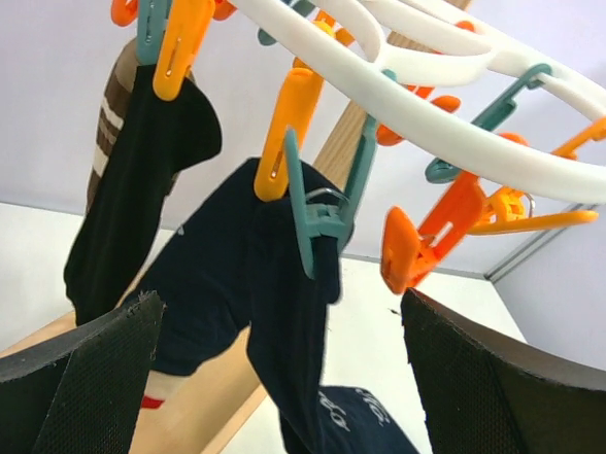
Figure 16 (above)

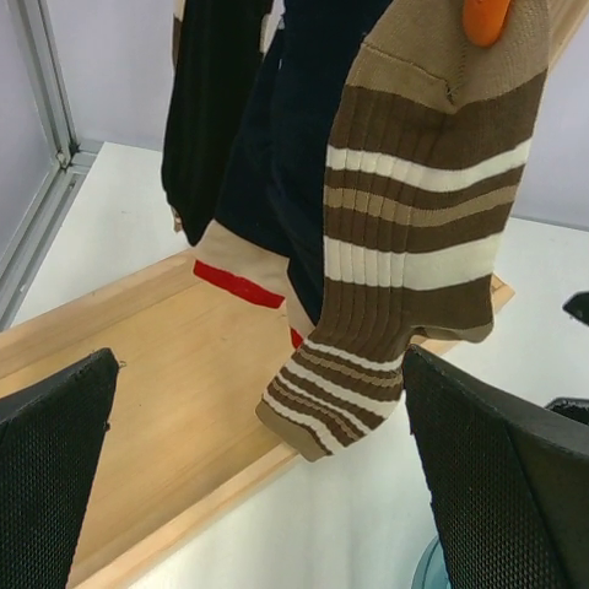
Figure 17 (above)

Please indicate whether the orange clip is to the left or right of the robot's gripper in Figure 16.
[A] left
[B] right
[A]
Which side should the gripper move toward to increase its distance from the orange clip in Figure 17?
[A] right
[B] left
[B]
